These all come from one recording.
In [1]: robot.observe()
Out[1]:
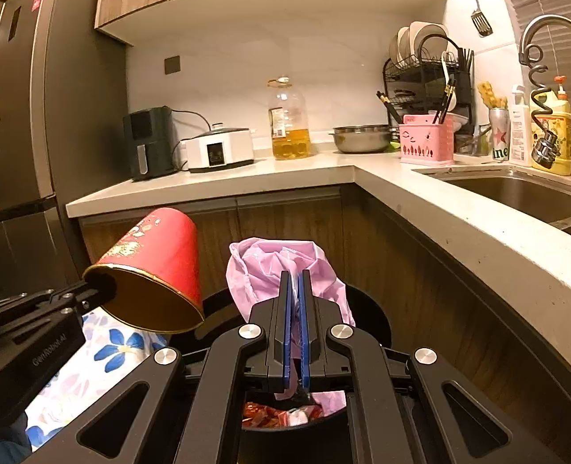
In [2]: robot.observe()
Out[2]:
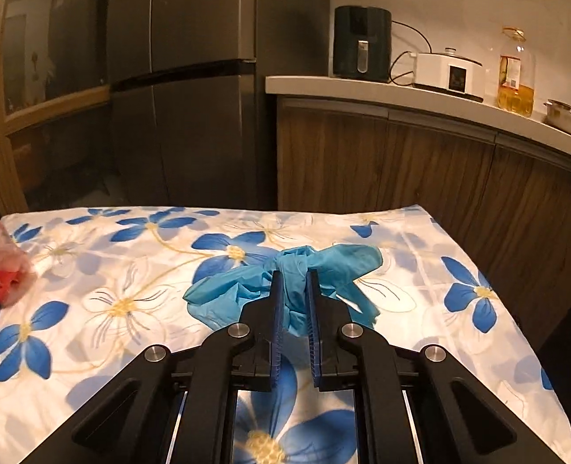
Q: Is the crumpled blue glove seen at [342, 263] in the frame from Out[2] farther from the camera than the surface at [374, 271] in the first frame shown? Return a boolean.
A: false
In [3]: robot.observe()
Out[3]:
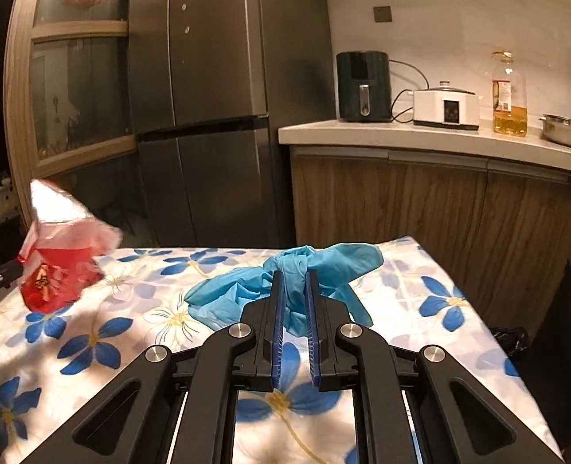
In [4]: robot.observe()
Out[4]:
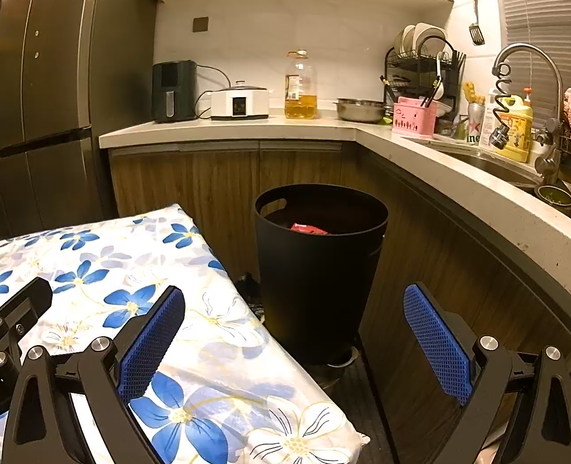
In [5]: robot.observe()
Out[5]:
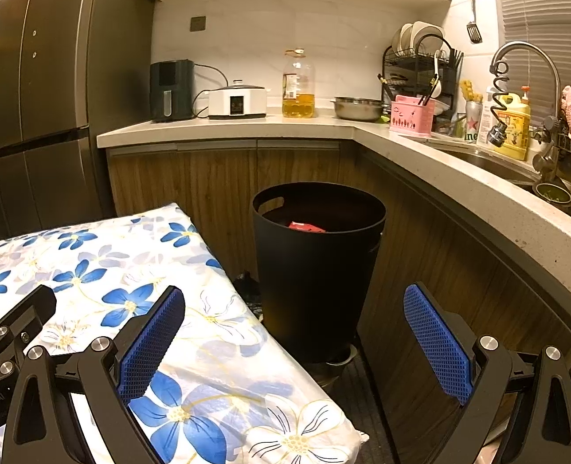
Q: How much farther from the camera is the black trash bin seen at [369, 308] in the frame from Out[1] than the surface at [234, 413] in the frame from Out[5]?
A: 3.2 in
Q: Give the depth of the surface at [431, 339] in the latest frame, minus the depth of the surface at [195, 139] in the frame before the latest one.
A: -30.6 in
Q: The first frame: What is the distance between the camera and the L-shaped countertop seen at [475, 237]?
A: 8.4 in
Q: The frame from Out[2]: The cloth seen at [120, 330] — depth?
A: 6.5 in
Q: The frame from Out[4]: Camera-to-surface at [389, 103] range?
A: 52.6 in
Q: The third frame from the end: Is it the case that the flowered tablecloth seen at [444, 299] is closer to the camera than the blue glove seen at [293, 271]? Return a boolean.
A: false
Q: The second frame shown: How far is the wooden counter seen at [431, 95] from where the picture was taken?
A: 19.6 in
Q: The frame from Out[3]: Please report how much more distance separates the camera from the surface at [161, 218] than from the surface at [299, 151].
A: 12.4 in
